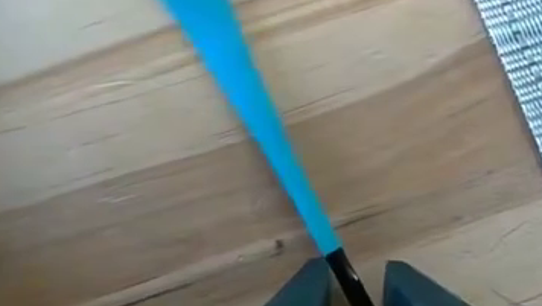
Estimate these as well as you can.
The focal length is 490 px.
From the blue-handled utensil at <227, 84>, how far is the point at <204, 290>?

1.9 inches.

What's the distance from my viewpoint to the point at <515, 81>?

4.5 inches.

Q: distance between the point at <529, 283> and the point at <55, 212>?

4.4 inches.

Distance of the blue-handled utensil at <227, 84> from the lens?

4.7 inches.

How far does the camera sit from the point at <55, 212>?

4.7 inches.

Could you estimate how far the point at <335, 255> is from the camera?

4.3 inches.

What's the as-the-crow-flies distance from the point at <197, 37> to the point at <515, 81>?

3.0 inches.

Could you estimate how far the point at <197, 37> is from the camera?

4.9 inches.

